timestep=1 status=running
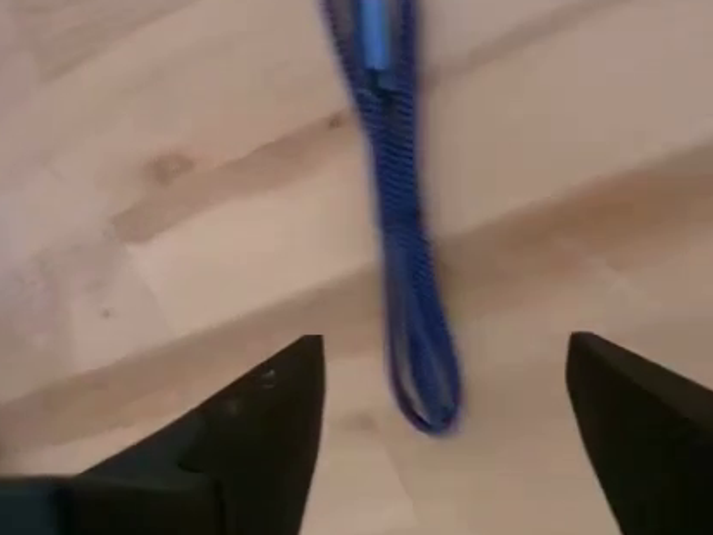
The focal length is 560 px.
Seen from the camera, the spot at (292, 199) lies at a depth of 17.6 cm.
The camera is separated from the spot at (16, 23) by 17.9 cm.
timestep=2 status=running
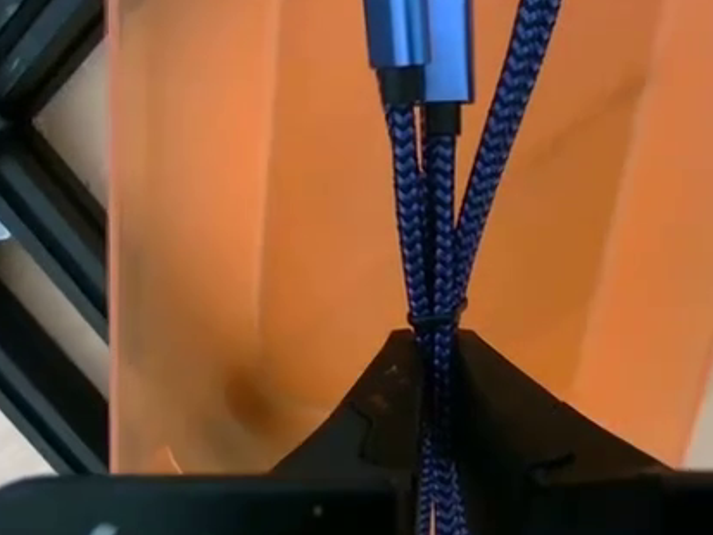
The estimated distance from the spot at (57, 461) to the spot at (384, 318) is 13.5 cm.
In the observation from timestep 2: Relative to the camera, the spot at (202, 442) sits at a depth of 17.4 cm.
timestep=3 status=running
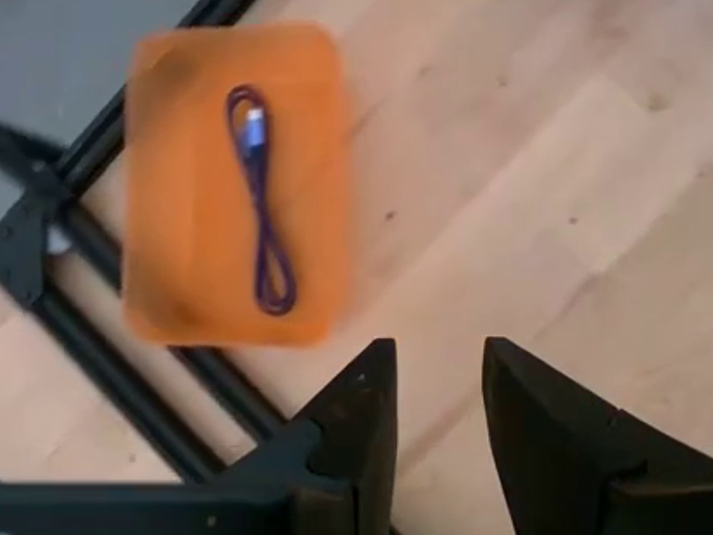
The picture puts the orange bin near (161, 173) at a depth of 37.0 cm.
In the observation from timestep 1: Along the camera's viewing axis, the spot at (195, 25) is 16.6 cm out.
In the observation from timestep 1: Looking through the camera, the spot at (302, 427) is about 9.0 cm away.
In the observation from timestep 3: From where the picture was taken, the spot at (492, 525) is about 35.8 cm away.
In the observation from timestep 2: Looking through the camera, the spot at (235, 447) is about 18.3 cm away.
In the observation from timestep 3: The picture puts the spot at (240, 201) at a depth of 39.4 cm.
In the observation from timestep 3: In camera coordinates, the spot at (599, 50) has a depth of 35.0 cm.
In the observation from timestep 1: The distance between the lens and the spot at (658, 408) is 7.0 cm.
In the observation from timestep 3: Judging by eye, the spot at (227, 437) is 38.8 cm from the camera.
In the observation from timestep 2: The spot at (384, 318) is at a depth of 18.4 cm.
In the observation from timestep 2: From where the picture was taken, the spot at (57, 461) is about 21.3 cm away.
